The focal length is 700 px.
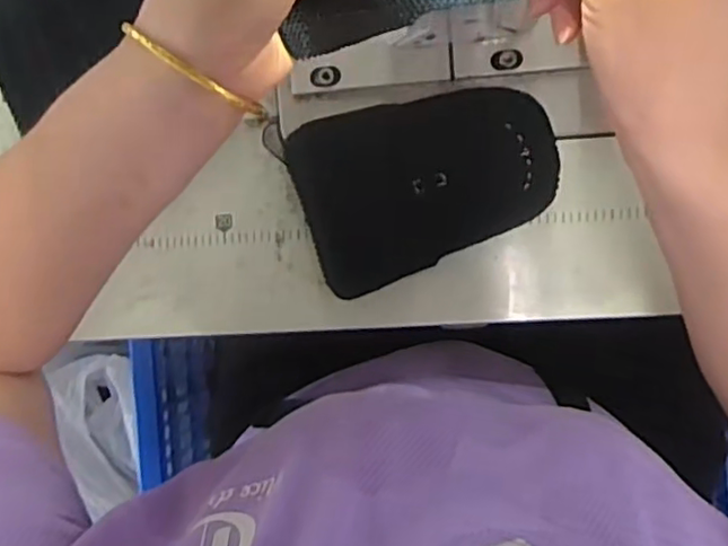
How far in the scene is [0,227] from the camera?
30.1 centimetres

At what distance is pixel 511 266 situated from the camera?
1.478 feet

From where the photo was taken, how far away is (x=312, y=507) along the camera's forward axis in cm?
27.9

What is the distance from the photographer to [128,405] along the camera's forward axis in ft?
2.096

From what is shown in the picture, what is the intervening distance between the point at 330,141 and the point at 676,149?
0.720ft

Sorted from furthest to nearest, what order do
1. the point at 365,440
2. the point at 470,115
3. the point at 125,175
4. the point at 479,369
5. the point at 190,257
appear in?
1. the point at 479,369
2. the point at 190,257
3. the point at 470,115
4. the point at 365,440
5. the point at 125,175

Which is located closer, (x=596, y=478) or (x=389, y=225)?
(x=596, y=478)

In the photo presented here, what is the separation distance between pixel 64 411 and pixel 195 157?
449mm

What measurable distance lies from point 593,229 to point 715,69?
0.198 metres

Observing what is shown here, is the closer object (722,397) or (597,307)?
(722,397)

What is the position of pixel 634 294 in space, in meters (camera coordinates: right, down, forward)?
(0.168, 0.014, 0.436)

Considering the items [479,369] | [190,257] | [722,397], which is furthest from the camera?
[479,369]

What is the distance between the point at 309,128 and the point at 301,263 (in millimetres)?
88

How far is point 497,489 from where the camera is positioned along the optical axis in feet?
0.948

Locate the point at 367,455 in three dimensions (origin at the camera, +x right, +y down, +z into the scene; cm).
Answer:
(0.1, 7.9, 30.6)

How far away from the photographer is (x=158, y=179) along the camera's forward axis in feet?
0.961

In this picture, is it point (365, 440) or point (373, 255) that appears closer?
point (365, 440)

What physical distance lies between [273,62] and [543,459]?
199 mm

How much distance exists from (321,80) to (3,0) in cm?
20.7

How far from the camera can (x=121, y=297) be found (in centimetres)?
46.6

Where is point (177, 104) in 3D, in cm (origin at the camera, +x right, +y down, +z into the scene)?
(-6.9, -6.3, 26.2)

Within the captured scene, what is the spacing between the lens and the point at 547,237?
446 millimetres

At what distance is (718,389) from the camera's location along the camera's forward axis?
36.9 centimetres
